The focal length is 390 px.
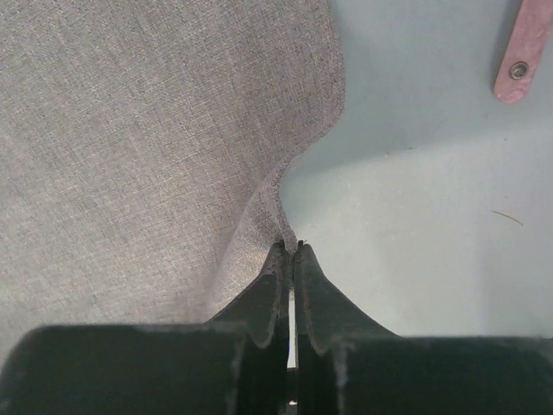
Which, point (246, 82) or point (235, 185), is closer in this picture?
point (246, 82)

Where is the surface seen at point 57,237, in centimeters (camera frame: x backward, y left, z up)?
(-23.7, 13.0, -1.8)

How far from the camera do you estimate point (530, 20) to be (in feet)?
0.42

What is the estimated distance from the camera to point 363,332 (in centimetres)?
7.0

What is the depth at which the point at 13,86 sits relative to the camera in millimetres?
193

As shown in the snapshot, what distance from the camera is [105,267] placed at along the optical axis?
240 mm

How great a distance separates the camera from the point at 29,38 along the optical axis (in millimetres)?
179

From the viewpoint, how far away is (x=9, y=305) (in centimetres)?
28.1

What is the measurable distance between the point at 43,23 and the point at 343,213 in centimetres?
15.9

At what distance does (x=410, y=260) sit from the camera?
188mm

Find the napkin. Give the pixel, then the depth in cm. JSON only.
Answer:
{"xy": [92, 146], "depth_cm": 19.9}

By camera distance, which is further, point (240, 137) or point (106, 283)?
point (106, 283)

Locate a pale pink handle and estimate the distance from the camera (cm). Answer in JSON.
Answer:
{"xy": [527, 42], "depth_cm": 13.0}

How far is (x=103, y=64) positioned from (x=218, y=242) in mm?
101

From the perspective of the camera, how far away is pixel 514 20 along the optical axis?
13.1 cm

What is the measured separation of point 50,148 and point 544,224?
24.2 cm

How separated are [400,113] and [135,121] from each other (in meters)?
0.12

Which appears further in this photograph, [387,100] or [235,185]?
[235,185]

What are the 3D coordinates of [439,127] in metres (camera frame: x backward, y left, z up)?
(-0.155, -0.067, 0.033)
